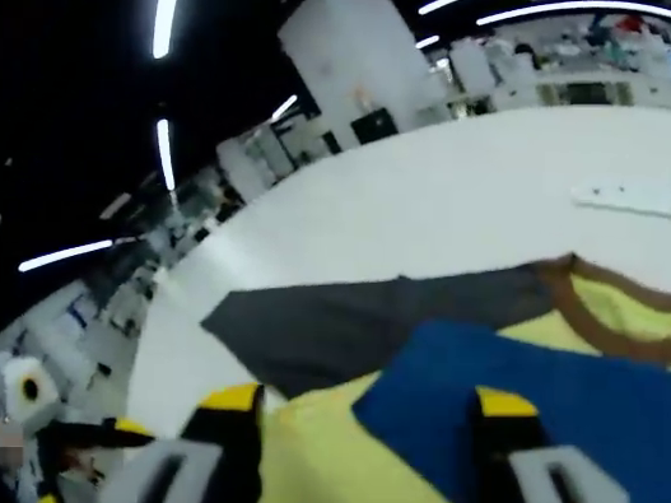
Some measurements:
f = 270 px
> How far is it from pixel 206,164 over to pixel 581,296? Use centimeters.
approx. 585.0 centimeters
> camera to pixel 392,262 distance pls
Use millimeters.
approx. 275 millimeters
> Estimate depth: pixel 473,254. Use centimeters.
approx. 21.9 centimeters
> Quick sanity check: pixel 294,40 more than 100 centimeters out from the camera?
yes
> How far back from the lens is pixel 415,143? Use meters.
approx. 0.746 meters
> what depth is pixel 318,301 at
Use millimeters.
approx. 277 millimeters
